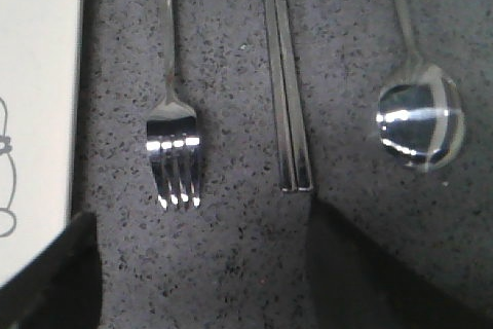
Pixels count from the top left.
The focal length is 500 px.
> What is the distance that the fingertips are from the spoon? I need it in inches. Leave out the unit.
5.9
